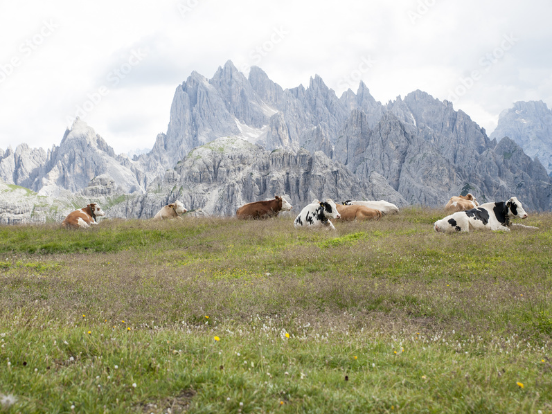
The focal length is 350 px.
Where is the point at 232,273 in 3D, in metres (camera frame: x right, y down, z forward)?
(-1.29, 2.01, 10.61)

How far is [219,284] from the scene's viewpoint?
364 inches

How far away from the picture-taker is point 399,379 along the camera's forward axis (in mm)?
3869

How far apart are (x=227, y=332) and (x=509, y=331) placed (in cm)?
468

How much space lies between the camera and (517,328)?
19.1ft

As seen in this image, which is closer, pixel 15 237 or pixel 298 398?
pixel 298 398

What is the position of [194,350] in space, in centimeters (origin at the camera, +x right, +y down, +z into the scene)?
(-103, 183, 452)

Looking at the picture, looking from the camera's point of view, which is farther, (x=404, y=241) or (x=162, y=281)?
(x=404, y=241)

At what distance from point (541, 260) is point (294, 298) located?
7.55 meters

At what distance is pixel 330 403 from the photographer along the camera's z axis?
335cm

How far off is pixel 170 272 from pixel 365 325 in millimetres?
6640

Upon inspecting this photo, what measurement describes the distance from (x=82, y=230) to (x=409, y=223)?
58.1 ft

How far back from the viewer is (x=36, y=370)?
371 cm

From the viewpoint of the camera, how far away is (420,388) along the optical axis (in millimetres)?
3680

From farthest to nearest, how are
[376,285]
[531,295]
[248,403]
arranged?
[376,285] → [531,295] → [248,403]

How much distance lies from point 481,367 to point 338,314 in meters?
3.10

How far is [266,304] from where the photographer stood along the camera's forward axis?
752 cm

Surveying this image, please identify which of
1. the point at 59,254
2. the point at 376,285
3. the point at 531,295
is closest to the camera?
the point at 531,295

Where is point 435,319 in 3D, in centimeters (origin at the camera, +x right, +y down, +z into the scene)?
(304, 214, 659)

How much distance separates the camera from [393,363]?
14.5 ft

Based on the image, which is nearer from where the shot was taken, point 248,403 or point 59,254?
point 248,403

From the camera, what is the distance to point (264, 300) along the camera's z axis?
7686 mm

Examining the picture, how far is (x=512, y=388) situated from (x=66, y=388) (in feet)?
15.1
